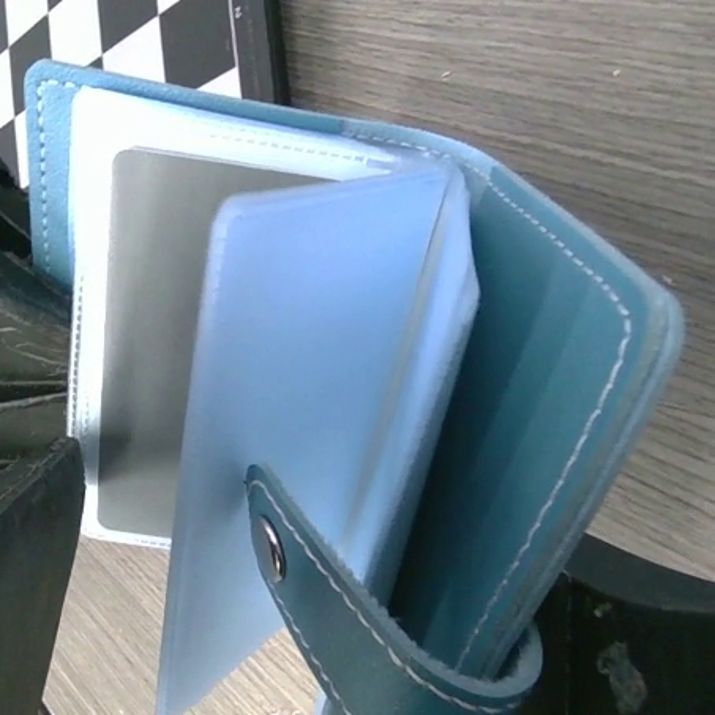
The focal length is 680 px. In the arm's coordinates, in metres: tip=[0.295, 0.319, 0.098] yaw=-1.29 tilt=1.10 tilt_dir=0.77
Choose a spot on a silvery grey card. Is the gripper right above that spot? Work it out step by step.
Silvery grey card: at (145, 316)
Spot straight below the gripper: (427, 441)
Error right in the picture ≈ 0.003 m
Error up in the picture ≈ 0.028 m
Picture right, in the arm's axes = (cos(yaw), sin(yaw)) = (cos(-1.29), sin(-1.29)) = (0.277, -0.961)
Picture up, in the arm's axes = (-sin(yaw), cos(yaw)) = (0.961, 0.277)
Move = error right × picture right + error up × picture up = 0.003 × (0.277, -0.961) + 0.028 × (0.961, 0.277) = (0.028, 0.005) m
Target = tip + move = (0.295, 0.319) + (0.028, 0.005) = (0.323, 0.324) m
Distance to move = √(0.028² + 0.005²) = 0.028 m
Lined up (within 0.02 m)? 0.028 ≥ 0.02, so no
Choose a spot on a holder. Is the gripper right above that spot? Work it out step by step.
Holder: at (546, 393)
Spot straight below the gripper: (427, 441)
Error right in the picture ≈ 0.076 m
Error up in the picture ≈ 0.014 m
Picture right, in the arm's axes = (cos(yaw), sin(yaw)) = (cos(-1.29), sin(-1.29)) = (0.277, -0.961)
Picture up, in the arm's axes = (-sin(yaw), cos(yaw)) = (0.961, 0.277)
Move = error right × picture right + error up × picture up = 0.076 × (0.277, -0.961) + 0.014 × (0.961, 0.277) = (0.035, -0.069) m
Target = tip + move = (0.295, 0.319) + (0.035, -0.069) = (0.330, 0.250) m
Distance to move = √(0.035² + (-0.069)²) = 0.077 m
Lined up (within 0.02 m)? 0.077 ≥ 0.02, so no
